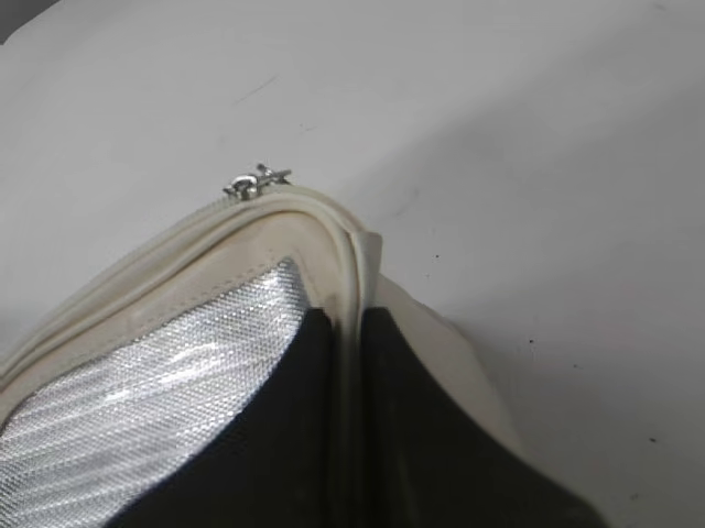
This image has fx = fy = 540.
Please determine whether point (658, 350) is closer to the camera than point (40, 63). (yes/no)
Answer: yes
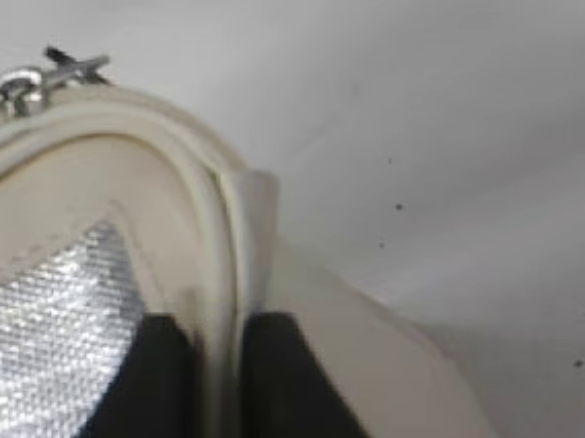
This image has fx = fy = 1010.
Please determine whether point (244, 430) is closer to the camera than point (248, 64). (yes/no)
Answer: yes
